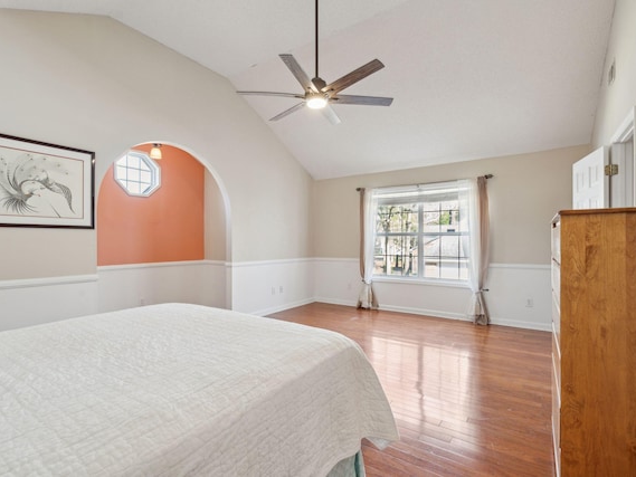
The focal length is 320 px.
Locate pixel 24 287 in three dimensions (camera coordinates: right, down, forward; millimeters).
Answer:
(-2376, 397, 2464)

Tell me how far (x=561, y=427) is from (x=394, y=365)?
1.92 meters

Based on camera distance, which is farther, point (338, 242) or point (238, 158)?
point (338, 242)

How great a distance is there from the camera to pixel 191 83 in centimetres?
381

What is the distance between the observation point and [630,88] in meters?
2.21

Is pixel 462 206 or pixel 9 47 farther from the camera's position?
pixel 462 206

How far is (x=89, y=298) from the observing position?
2.89 m

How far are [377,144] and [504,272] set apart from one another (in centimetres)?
257

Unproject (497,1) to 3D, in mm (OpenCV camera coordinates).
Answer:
(1574, -2083, 2904)

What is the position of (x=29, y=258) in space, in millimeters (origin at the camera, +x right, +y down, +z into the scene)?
(-2364, 165, 2502)

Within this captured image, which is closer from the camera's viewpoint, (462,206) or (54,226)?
(54,226)

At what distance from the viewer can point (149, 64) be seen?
3.35 m

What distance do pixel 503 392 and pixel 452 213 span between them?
2978 millimetres

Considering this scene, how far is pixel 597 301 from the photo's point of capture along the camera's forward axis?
1216 millimetres

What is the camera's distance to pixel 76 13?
9.04 feet

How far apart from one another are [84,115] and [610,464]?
4066 millimetres

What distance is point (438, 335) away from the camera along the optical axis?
4.07m

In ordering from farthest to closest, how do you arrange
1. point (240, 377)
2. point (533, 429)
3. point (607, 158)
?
point (607, 158)
point (533, 429)
point (240, 377)

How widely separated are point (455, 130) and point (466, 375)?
309 cm

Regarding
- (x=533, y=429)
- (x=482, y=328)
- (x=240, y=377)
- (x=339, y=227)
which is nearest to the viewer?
(x=240, y=377)

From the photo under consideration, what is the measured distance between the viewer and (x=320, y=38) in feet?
11.4

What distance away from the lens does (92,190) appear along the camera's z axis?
2902 mm

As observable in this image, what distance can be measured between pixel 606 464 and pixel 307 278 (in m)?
5.02
